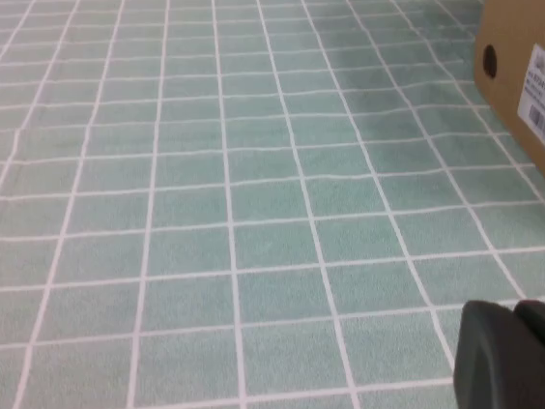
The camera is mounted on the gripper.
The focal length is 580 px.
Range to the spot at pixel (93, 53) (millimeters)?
529mm
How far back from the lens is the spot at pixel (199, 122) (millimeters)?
430mm
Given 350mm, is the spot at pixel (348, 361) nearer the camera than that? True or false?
True
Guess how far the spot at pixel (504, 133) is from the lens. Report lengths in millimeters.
406mm
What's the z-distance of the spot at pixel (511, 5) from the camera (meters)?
0.393m
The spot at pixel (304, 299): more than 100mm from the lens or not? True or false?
True
